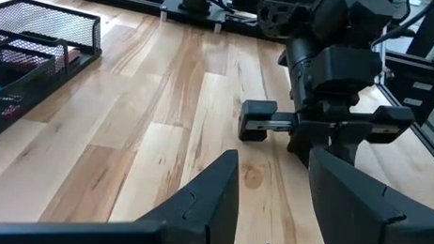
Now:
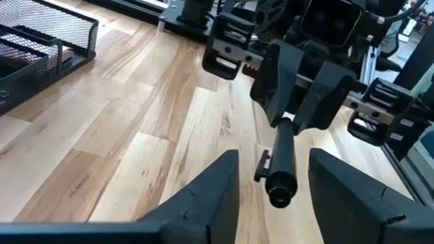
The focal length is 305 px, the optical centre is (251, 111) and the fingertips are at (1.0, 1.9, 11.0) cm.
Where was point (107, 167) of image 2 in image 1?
[124, 159]
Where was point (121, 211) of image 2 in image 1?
[142, 200]
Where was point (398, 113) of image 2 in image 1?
[415, 76]
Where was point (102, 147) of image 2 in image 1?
[118, 140]
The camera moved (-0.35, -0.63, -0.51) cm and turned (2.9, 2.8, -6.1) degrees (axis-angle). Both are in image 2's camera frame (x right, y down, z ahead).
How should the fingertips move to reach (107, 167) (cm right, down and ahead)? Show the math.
Same point in image 1: (124, 159)
Lens distortion: small
Corrected for the turn = (124, 159) rotated by (-2.9, -2.8, 6.1) degrees = (100, 161)
Parallax in x = 100 − 107 = -7 px, too small to triangulate
Depth by eye ≈ 26.7 cm
Right of the camera = (x − centre x) × depth ÷ focal length = (107 − 251) × 26.7 ÷ 305 = -12.6 cm
Down from the camera = (y − centre y) × depth ÷ focal length = (167 − 111) × 26.7 ÷ 305 = 4.9 cm
Offset = (right, down, depth) − fingertips = (-12.6, 4.9, 26.7) − (1.0, 1.9, 11.0) = (-13.6, 3.0, 15.7) cm
If I closed now, would that point be between the fingertips? no
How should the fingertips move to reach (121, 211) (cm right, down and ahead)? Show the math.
Same point in image 1: (142, 200)
Lens distortion: small
Corrected for the turn = (142, 200) rotated by (-2.9, -2.8, 6.1) degrees = (113, 206)
Parallax in x = 113 − 121 = -8 px, too small to triangulate
Depth by eye ≈ 23.6 cm
Right of the camera = (x − centre x) × depth ÷ focal length = (121 − 251) × 23.6 ÷ 305 = -10.1 cm
Down from the camera = (y − centre y) × depth ÷ focal length = (211 − 111) × 23.6 ÷ 305 = 7.7 cm
Offset = (right, down, depth) − fingertips = (-10.1, 7.7, 23.6) − (1.0, 1.9, 11.0) = (-11.1, 5.8, 12.6) cm
If I closed now, would that point be between the fingertips? no
